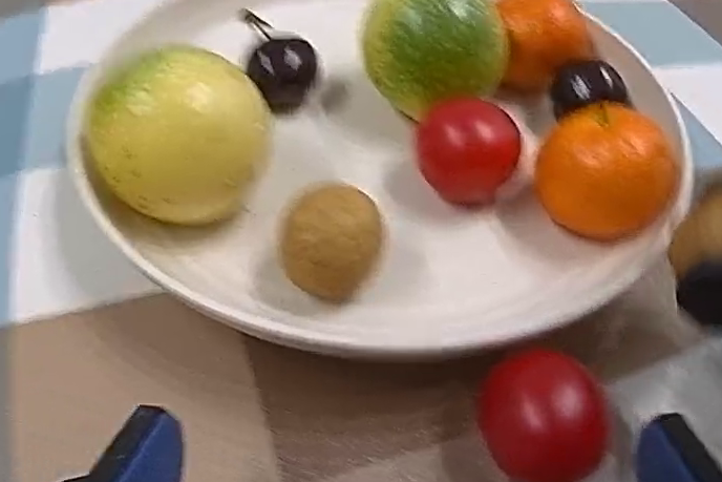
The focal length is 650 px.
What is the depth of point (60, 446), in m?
0.134
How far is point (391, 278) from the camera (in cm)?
17.5
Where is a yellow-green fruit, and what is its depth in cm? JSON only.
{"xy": [176, 131], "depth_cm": 15.1}
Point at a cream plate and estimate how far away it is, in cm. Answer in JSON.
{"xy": [463, 278], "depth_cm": 17.7}
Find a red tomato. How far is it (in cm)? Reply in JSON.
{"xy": [544, 421], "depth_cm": 12.7}
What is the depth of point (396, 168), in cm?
20.4
